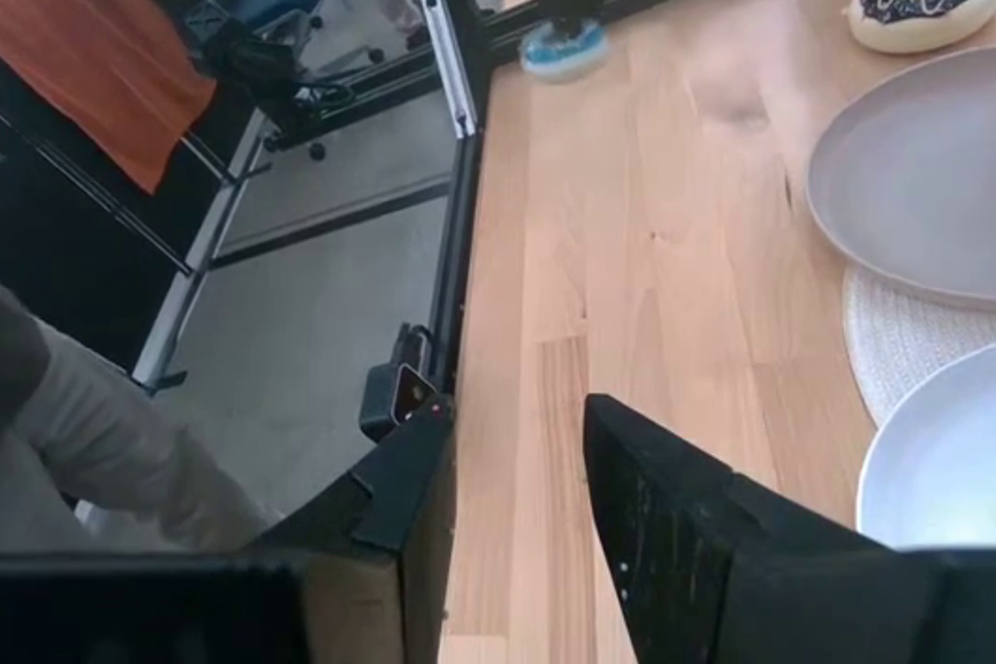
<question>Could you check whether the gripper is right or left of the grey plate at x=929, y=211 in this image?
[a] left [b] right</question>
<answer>[a]</answer>
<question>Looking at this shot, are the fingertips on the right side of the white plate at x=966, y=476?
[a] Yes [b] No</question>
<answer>[b]</answer>
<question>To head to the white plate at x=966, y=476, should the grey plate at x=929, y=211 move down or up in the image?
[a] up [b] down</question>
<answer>[b]</answer>
